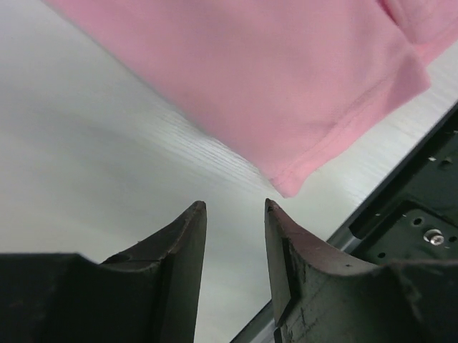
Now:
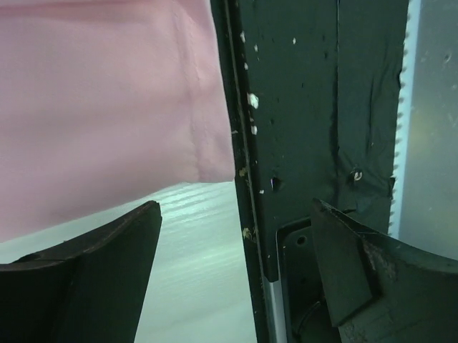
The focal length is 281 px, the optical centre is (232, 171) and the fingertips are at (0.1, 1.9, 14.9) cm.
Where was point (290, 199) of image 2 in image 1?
[440, 183]
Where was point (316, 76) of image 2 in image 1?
out of view
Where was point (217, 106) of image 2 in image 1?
out of view
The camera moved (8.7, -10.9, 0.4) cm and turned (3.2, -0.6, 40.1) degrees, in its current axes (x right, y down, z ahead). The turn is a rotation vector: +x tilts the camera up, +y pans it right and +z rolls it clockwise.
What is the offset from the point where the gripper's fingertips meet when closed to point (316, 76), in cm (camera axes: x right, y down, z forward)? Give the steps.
Match in image 1: out of view, so can't triangulate
Depth by eye ≈ 17.8 cm
Right of the camera = (x - centre x) × depth / focal length = (316 - 232) × 17.8 / 281 = 5.3 cm
Down from the camera = (y - centre y) × depth / focal length = (76 - 171) × 17.8 / 281 = -6.0 cm
Offset = (right, down, depth) - fingertips = (5.3, -6.0, 17.8) - (0.1, 1.9, 14.9) = (5.2, -7.9, 2.9) cm
Between the fingers? no
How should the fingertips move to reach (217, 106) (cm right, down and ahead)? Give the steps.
Match in image 1: out of view, so can't triangulate
Depth by eye ≈ 16.6 cm
Right of the camera = (x - centre x) × depth / focal length = (217 - 232) × 16.6 / 281 = -0.9 cm
Down from the camera = (y - centre y) × depth / focal length = (106 - 171) × 16.6 / 281 = -3.8 cm
Offset = (right, down, depth) - fingertips = (-0.9, -3.8, 16.6) - (0.1, 1.9, 14.9) = (-1.0, -5.7, 1.7) cm
Between the fingers? no
